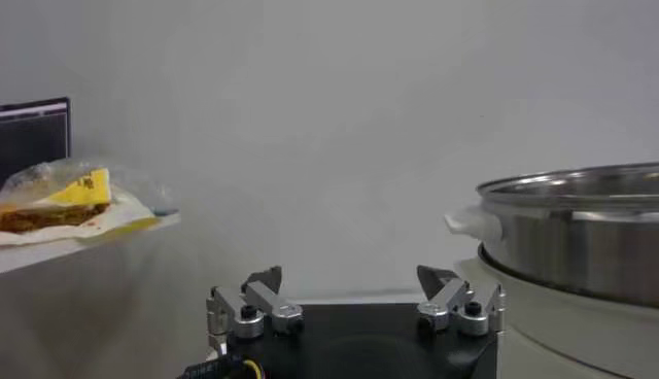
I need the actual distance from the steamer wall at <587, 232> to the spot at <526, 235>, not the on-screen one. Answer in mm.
49

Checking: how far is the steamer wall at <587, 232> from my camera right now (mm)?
239

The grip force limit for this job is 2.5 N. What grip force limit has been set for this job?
The grip force limit is 2.5 N.

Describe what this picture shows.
A black and silver gripper is open in front of a plain pale wall, with wrapped food on a white surface at the left and a large metal pot or steamer at the right.

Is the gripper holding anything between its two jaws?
No, there is nothing between the jaws.

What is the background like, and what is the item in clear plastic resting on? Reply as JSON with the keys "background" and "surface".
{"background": "plain pale grey wall", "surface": "white shelf or tabletop"}

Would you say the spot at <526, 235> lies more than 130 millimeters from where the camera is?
yes

